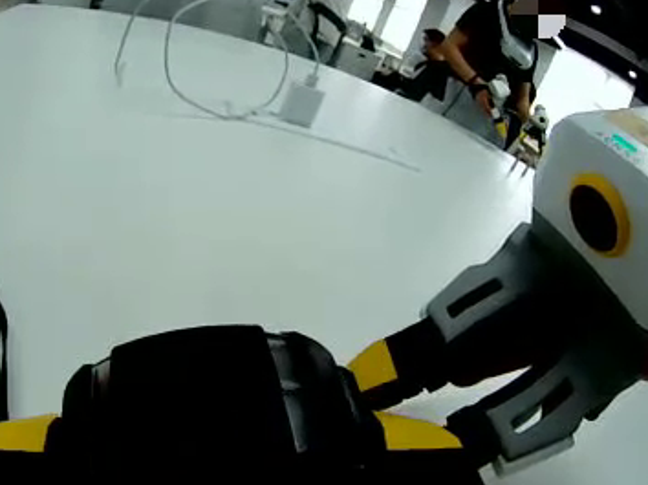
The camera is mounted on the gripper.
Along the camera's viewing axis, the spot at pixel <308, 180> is 390 millimetres out.
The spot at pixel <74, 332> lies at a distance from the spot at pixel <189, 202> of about 142 millimetres.
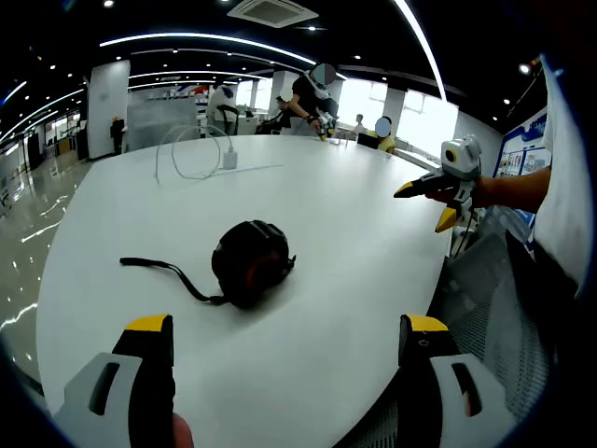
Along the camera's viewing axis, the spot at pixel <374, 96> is 4586 millimetres out.
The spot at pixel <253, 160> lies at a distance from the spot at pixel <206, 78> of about 7100 millimetres.
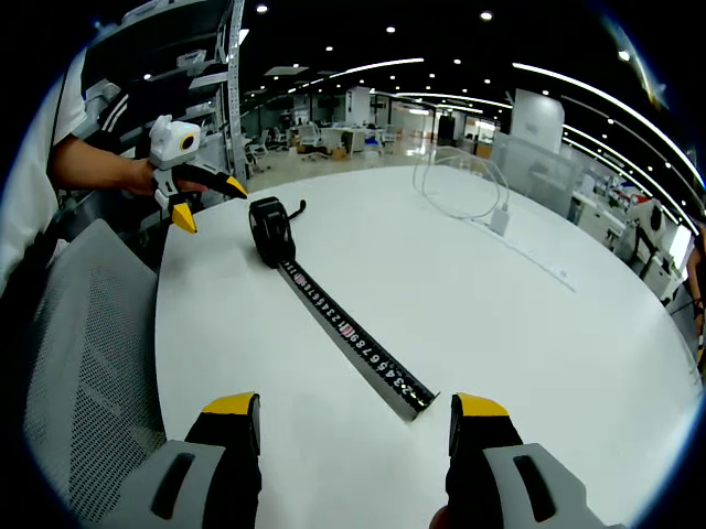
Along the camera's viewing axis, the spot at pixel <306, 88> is 4278 millimetres out.
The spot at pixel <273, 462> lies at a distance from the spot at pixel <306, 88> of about 6545 millimetres.
